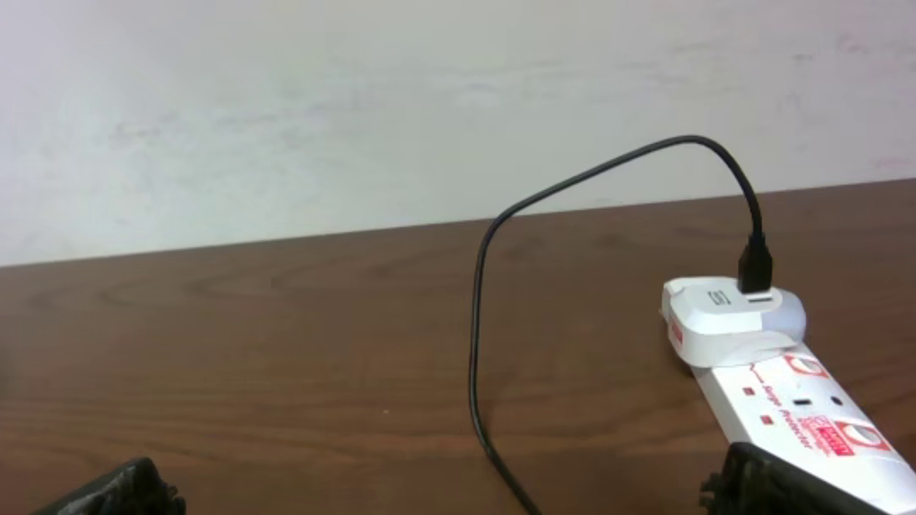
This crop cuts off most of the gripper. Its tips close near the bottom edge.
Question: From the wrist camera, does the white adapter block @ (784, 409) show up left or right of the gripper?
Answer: right

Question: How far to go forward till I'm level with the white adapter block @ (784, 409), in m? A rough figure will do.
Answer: 0.17 m

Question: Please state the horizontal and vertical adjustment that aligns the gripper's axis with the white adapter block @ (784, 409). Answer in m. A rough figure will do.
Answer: 0.19 m right and 0.10 m down

